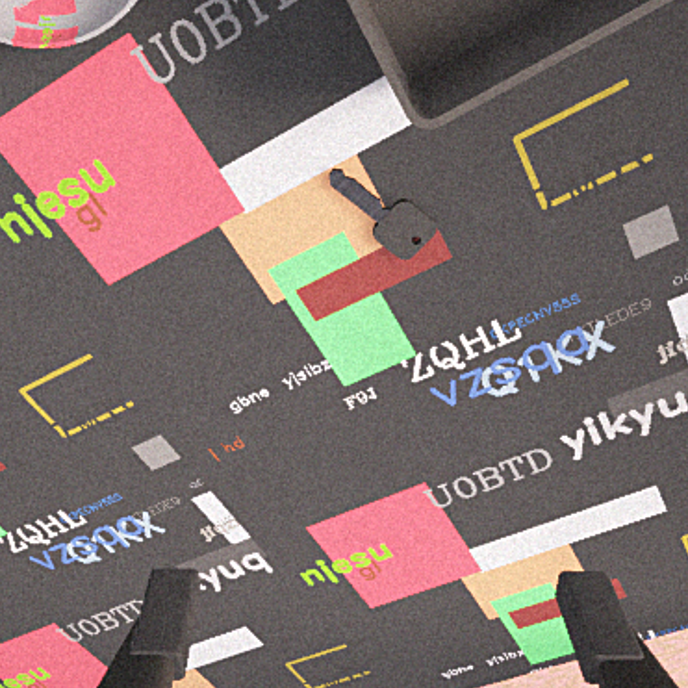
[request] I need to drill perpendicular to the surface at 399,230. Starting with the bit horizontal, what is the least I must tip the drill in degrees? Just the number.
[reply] 90
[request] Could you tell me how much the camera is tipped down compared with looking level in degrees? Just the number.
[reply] 57
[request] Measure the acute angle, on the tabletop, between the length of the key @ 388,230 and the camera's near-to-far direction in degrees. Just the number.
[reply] 49
